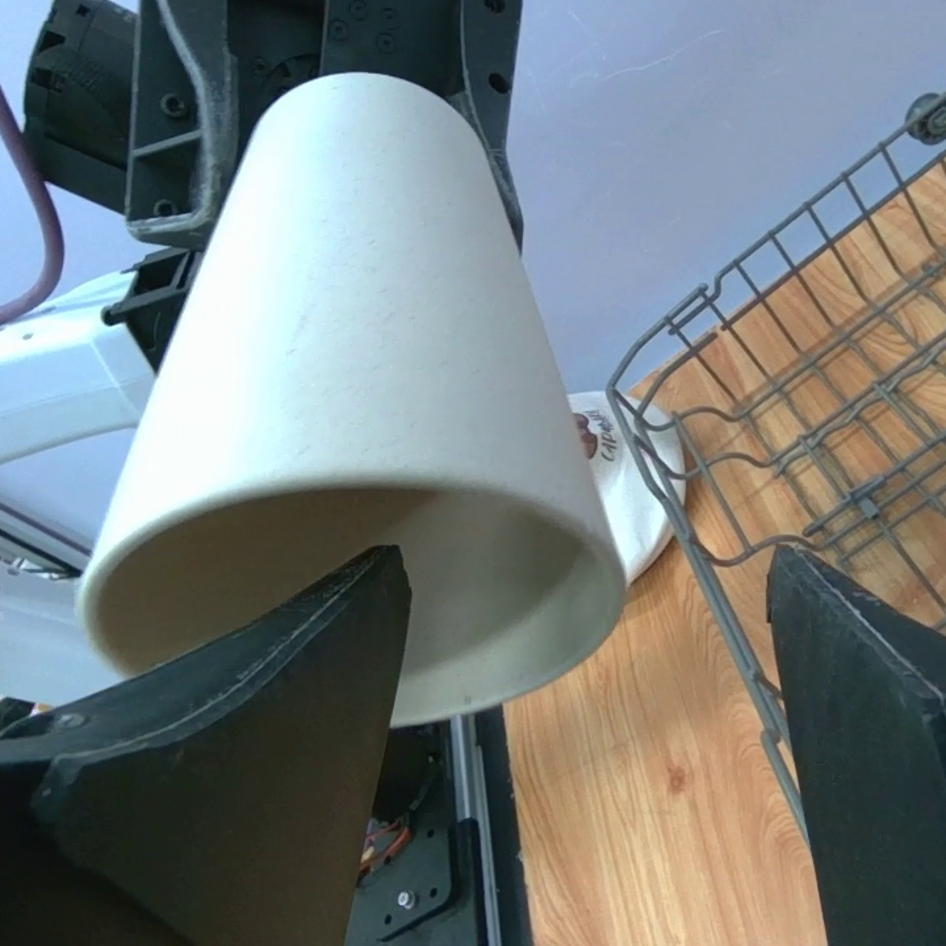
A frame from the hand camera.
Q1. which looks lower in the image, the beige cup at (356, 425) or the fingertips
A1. The fingertips.

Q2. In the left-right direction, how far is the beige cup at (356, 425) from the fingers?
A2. 3.1 centimeters left.

